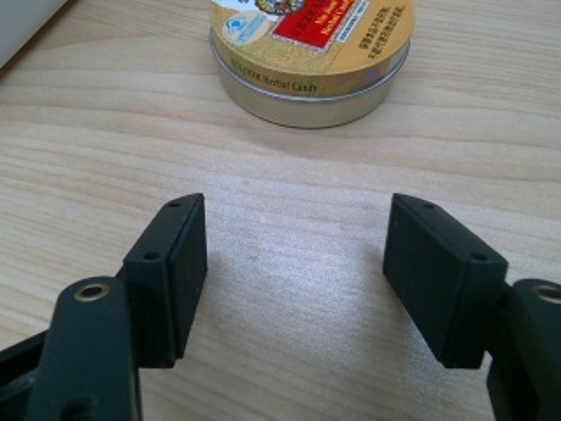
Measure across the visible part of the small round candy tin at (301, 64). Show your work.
Real size ≈ 6.1 cm
Edge pixels: (220, 64), (404, 64)
Apparent size = 404 - 220 = 184 px
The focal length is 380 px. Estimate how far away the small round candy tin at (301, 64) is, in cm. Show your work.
Depth = focal length · real size / apparent size = 380 · 6.1 / 184 = 12.6 cm
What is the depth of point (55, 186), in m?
0.12
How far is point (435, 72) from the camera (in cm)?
14.7
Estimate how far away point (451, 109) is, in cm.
13.8
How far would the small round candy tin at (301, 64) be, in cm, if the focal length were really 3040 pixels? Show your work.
Depth = focal length · real size / apparent size = 3040 · 6.1 / 184 = 100.8 cm
